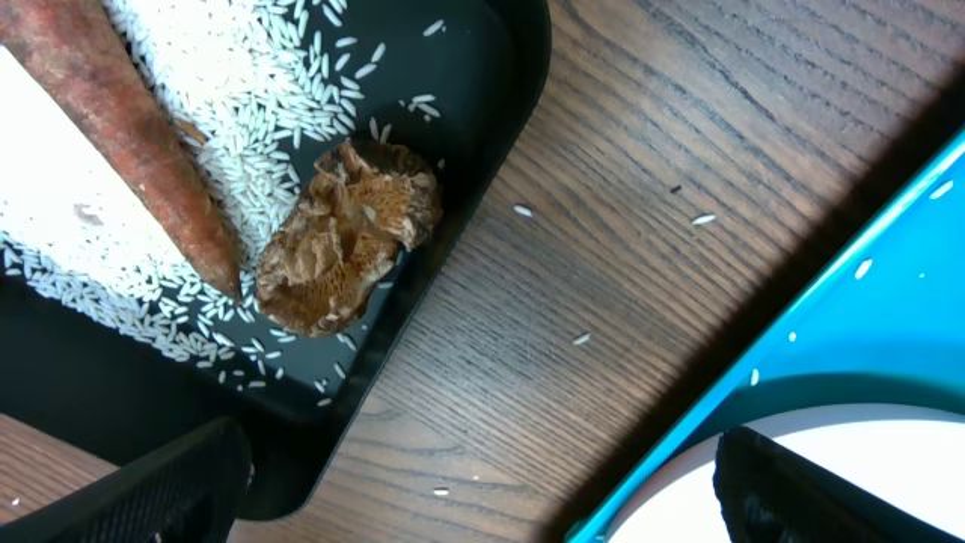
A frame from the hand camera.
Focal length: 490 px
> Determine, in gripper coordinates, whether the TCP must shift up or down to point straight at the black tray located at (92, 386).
down
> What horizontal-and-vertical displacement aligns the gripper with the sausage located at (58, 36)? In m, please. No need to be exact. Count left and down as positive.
(0.11, -0.07)
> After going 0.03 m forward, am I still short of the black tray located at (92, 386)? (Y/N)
Y
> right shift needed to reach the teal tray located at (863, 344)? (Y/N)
Y
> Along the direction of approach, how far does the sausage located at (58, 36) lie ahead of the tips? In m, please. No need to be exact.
0.07
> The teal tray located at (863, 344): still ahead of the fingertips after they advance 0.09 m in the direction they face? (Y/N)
N
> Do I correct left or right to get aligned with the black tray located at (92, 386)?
left
